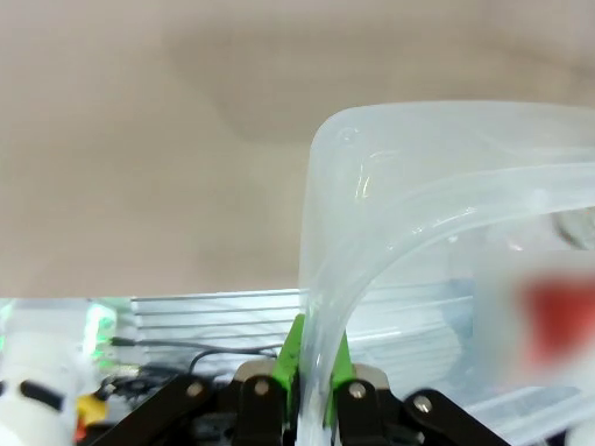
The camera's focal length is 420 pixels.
[request] which is deeper the surface at [211, 107] or the surface at [87, 256]
[reply] surface at [87, 256]
[request] Give an estimate of the distance between the surface at [87, 256] and the surface at [211, 107]. Report lengths in cm. No need to be exact. Digits only.
[reply] 18
[request] Order the surface at [73, 6] and the surface at [270, 121] by distance to the camera: which is closest?
[reply] surface at [73, 6]
[request] Could you estimate how far the surface at [42, 277] is from the camera in cm? No need to be exact. Digits only.
[reply] 35
[request] Report the point-to-point distance between the surface at [73, 289] and the surface at [73, 6]. Report lengths in cm. No need to be exact. Digits only.
[reply] 26
[request] How far into the scene is the surface at [73, 289], counting from the camera in cm? No need to be exact. Digits only.
[reply] 36
